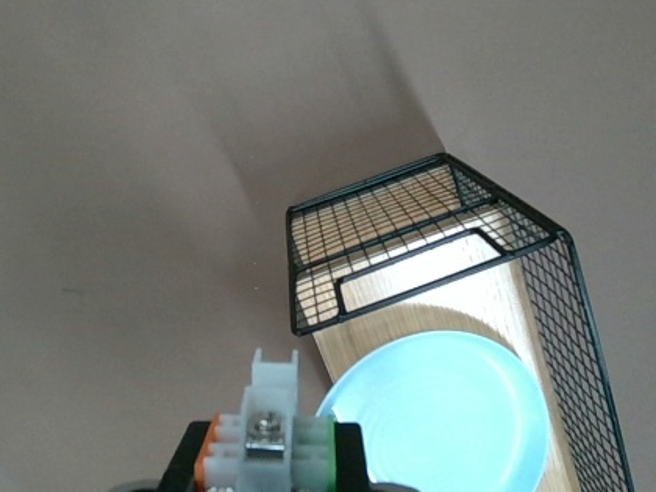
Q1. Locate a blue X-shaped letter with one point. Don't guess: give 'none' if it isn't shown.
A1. none

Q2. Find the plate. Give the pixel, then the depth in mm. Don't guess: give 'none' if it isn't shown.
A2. (439, 422), 457 mm

